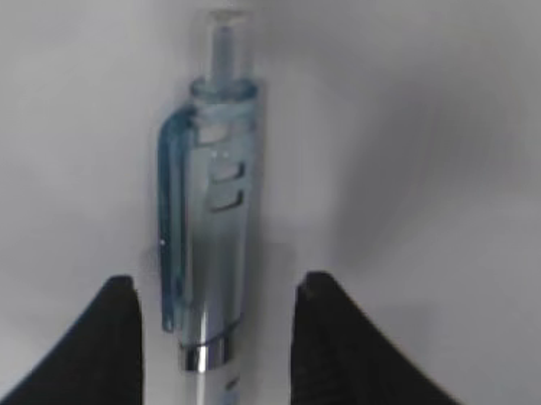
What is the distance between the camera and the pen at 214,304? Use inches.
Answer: ~4.9in
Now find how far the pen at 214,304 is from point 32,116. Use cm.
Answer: ~4.5cm
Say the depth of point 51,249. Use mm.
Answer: ~130mm
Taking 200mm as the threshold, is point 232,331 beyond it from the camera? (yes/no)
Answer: No
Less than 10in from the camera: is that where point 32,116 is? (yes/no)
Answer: Yes
